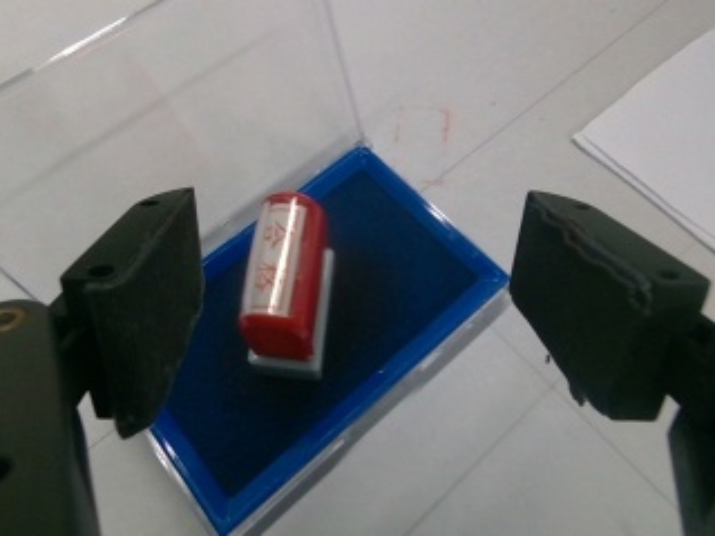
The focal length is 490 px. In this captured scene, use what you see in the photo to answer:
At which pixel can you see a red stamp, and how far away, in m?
(284, 278), 0.145 m

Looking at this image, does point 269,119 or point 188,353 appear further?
point 269,119

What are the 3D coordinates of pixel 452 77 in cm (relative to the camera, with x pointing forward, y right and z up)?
(24.4, 4.7, 9.5)

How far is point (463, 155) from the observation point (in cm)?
22.5

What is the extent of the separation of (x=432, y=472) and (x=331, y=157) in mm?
138

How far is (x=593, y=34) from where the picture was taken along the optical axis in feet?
0.84

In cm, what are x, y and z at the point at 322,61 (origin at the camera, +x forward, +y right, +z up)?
(22.8, -1.7, 9.8)

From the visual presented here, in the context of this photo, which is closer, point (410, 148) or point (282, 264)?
point (282, 264)

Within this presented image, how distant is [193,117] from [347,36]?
9.9 centimetres

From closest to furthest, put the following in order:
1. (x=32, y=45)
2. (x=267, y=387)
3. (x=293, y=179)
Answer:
(x=267, y=387), (x=293, y=179), (x=32, y=45)

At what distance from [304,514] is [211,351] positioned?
2.55 inches

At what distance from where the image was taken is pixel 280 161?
22.1 cm

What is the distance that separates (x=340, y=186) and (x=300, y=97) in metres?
0.06

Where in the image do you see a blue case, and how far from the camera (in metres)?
(439,217), 0.193 metres

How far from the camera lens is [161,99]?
192 millimetres

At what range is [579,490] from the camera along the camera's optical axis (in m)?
0.17

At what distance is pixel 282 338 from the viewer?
147mm

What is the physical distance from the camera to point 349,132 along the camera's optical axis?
229mm

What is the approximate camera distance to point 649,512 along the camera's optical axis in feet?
0.56
